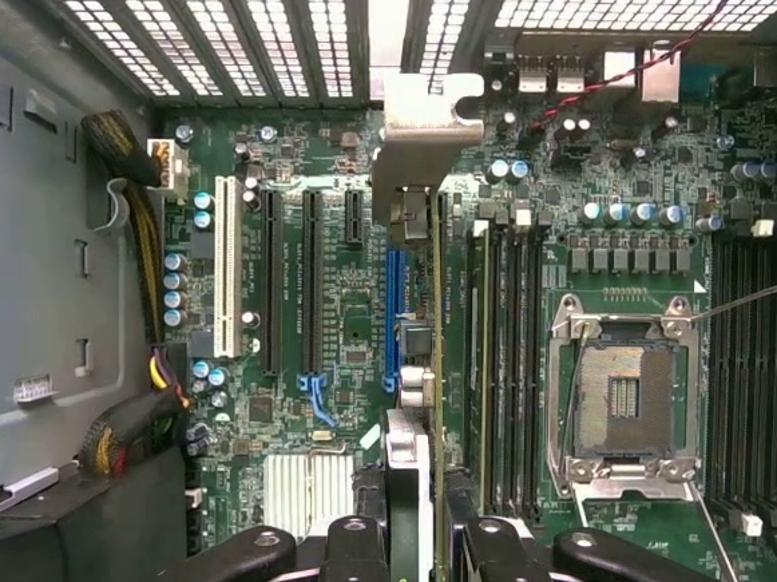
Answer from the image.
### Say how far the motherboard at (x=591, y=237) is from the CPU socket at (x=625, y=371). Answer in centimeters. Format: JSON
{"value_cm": 6.9}

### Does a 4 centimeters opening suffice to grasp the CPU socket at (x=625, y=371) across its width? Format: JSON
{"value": false}

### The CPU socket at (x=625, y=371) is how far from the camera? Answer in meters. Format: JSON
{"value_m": 0.262}

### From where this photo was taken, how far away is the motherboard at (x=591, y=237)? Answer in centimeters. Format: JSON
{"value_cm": 26.1}

